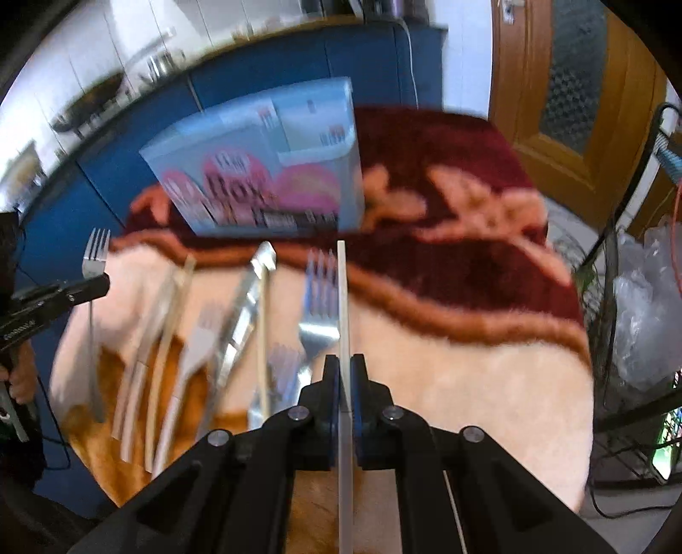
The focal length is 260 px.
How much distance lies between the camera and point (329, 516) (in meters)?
0.10

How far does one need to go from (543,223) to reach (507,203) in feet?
0.14

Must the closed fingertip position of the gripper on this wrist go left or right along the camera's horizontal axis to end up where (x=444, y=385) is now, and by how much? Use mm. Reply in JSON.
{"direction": "right", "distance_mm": 57}

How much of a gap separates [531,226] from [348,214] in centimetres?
17.2

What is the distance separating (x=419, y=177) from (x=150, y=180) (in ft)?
2.42

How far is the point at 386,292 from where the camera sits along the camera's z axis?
17.1 cm

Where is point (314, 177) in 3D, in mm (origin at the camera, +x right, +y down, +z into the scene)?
(-19, -82, 167)

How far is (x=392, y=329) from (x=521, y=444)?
4.30 inches

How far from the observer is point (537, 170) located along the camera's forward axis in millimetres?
917

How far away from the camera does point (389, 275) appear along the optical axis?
0.580 ft

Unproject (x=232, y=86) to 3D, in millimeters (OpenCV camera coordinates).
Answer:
(-318, -608, 525)

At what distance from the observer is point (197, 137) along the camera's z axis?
0.14 meters

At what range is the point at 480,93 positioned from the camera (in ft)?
2.98

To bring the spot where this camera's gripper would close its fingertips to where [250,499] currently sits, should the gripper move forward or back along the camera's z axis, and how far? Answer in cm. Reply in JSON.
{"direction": "back", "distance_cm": 8.5}

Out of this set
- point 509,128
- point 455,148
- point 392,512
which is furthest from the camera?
point 509,128

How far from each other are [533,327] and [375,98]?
1124 mm

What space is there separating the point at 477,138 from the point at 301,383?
0.36m

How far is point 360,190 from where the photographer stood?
0.22 meters

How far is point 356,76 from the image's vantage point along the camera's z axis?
2.429 ft

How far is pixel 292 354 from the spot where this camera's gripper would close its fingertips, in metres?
0.04

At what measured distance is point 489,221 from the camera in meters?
0.20

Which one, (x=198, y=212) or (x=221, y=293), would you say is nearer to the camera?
(x=221, y=293)

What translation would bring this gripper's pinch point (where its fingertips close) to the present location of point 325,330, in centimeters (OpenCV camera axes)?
(-1.2, -1.5, 3.3)

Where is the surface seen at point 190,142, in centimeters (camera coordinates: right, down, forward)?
(-11.1, -11.3, 14.3)

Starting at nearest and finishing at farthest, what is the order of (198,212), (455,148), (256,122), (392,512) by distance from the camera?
(392,512), (256,122), (198,212), (455,148)

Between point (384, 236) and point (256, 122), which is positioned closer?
point (256, 122)

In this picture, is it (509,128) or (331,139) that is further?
(509,128)
